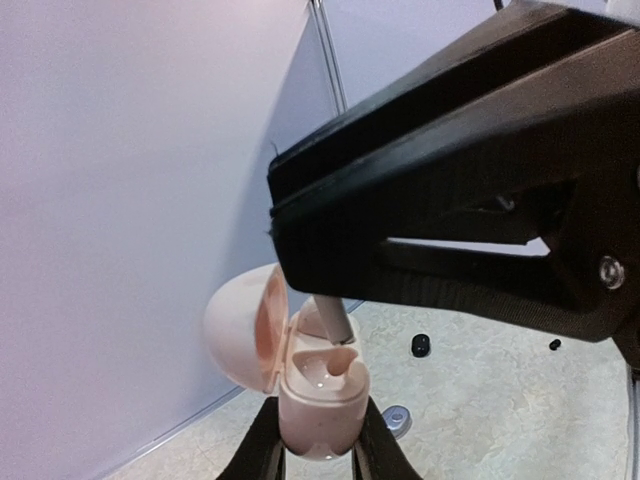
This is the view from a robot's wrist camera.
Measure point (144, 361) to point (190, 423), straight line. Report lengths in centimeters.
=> about 15.9 cm
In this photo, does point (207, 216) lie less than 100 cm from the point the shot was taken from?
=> yes
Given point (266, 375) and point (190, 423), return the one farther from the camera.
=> point (190, 423)
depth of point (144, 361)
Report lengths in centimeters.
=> about 55.0 cm
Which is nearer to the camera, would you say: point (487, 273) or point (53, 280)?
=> point (487, 273)
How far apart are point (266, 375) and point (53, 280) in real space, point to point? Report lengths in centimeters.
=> about 56.1 cm
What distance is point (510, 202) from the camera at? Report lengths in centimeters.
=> about 8.1 cm
